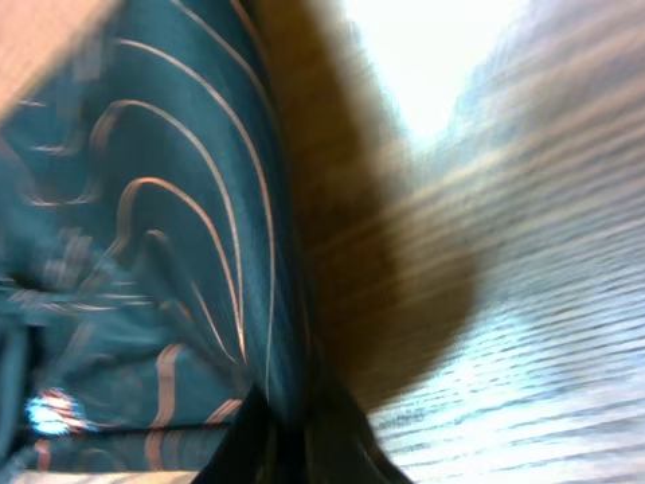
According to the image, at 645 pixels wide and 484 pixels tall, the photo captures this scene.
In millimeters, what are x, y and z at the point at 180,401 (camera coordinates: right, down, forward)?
(-69, 77, 206)

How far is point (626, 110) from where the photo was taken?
0.116m

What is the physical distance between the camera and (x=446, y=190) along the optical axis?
0.137 m

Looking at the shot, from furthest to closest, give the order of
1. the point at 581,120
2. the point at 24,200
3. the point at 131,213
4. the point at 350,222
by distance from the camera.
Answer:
the point at 24,200, the point at 131,213, the point at 350,222, the point at 581,120

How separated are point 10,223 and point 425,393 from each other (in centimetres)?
21.2

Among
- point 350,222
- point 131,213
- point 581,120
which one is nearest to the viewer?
point 581,120

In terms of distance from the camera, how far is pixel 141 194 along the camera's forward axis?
0.173 meters

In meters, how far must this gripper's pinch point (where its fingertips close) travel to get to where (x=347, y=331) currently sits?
0.075

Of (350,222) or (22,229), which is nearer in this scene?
(350,222)

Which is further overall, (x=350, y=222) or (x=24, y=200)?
(x=24, y=200)

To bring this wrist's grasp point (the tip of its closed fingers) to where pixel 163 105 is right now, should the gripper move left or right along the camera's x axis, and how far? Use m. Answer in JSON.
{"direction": "left", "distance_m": 0.050}

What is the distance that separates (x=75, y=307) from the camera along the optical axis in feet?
0.679

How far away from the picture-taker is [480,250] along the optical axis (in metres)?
0.141

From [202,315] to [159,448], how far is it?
0.287 ft

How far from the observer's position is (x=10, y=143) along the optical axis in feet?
0.620

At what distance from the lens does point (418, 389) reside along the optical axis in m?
0.167

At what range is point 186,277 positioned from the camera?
180 millimetres

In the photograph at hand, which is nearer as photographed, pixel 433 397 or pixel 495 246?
pixel 495 246

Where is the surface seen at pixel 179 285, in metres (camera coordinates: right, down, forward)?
(-0.062, 0.019, 0.183)

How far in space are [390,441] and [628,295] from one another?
10.3 centimetres

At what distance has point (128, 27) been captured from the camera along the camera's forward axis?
148mm

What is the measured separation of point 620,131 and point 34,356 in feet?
0.906

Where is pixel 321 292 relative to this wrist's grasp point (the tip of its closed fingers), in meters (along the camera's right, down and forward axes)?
(0.007, -0.015, 0.071)

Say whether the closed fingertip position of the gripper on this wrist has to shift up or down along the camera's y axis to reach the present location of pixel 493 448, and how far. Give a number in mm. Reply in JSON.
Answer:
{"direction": "down", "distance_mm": 42}

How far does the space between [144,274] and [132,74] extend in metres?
0.083

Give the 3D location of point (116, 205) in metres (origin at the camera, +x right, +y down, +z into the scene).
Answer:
(-0.088, -0.016, 0.179)

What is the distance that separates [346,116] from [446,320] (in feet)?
0.252
